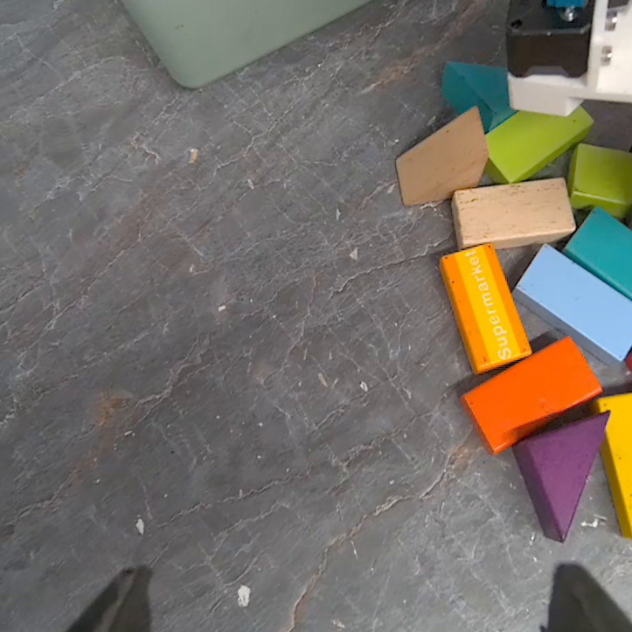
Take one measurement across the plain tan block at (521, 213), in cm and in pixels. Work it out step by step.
Physical size ≈ 6.1 cm
Endpoints: (453, 222), (570, 207)
Size in the image = √((570 − 453)² + (222 − 207)²) = 118 px
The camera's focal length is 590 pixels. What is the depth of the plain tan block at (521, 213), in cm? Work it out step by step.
Distance from the camera = focal length × physical size ÷ size in the image = 590 × 6.1 ÷ 118 = 30.5 cm
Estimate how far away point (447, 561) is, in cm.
27.4
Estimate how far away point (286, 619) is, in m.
0.271
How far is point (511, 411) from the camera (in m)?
0.278
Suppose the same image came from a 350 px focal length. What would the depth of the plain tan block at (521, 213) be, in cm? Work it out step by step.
Distance from the camera = focal length × physical size ÷ size in the image = 350 × 6.1 ÷ 118 = 18.1 cm
